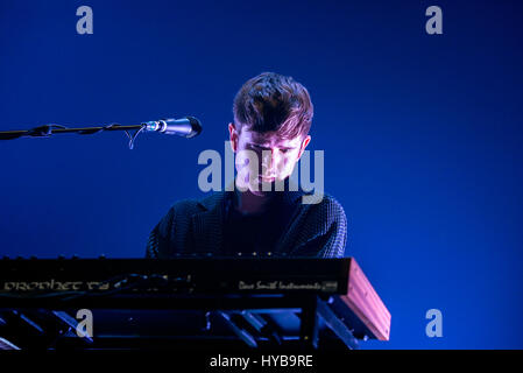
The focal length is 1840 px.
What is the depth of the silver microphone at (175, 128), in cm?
428.5
